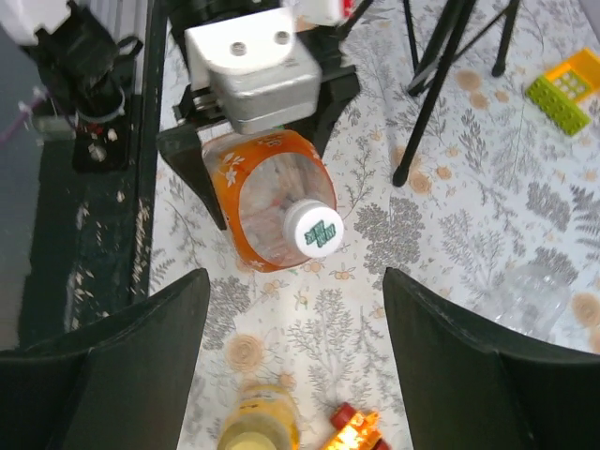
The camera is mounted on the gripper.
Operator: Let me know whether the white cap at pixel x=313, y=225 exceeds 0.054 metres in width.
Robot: no
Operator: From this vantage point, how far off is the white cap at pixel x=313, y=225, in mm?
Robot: about 194 millimetres
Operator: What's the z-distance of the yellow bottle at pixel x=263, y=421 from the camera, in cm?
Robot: about 22.3 centimetres
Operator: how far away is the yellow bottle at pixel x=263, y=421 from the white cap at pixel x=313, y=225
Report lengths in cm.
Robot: about 12.6 centimetres
